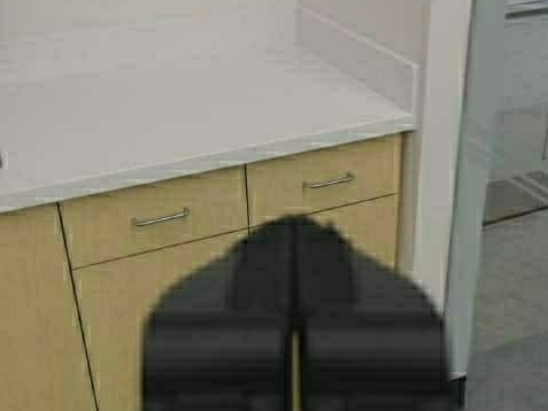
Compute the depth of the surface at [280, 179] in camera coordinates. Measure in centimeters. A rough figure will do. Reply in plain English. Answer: The distance between the lens and the surface at [280, 179] is 142 centimeters.
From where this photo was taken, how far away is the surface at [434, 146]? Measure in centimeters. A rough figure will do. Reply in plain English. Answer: From the viewpoint of this photo, the surface at [434, 146] is 148 centimeters away.
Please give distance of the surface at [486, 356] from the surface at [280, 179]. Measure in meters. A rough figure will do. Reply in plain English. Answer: The segment joining the surface at [486, 356] and the surface at [280, 179] has a length of 0.88 meters.
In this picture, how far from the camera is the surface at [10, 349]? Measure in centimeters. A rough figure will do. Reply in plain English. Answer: The z-distance from the camera to the surface at [10, 349] is 137 centimeters.
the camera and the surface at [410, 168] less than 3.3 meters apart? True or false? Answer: True.
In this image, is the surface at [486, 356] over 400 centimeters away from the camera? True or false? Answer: False.
